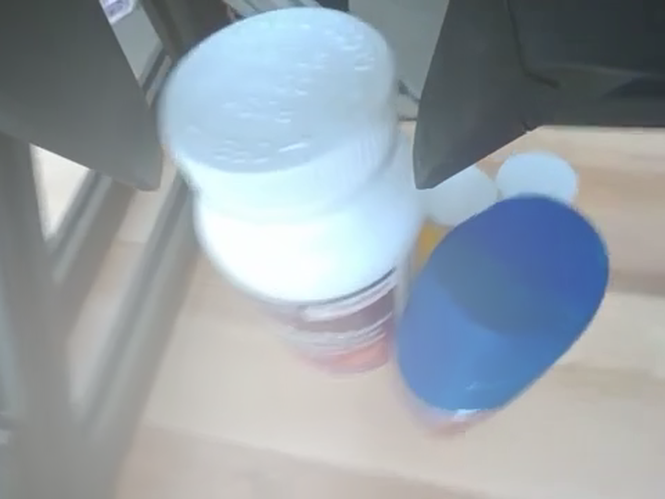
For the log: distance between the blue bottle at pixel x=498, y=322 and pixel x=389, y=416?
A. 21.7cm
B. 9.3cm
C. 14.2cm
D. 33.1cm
B
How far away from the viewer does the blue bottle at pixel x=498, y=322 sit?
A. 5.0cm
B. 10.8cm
B
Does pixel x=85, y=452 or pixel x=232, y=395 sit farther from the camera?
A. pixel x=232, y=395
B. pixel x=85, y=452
A
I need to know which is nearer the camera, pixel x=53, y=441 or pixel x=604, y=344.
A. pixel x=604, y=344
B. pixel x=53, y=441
B
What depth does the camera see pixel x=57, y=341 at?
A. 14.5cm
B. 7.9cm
A
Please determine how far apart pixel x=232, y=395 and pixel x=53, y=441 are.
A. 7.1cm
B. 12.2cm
A
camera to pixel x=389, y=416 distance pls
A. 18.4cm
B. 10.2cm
A
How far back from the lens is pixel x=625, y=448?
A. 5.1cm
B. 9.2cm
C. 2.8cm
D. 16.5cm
D
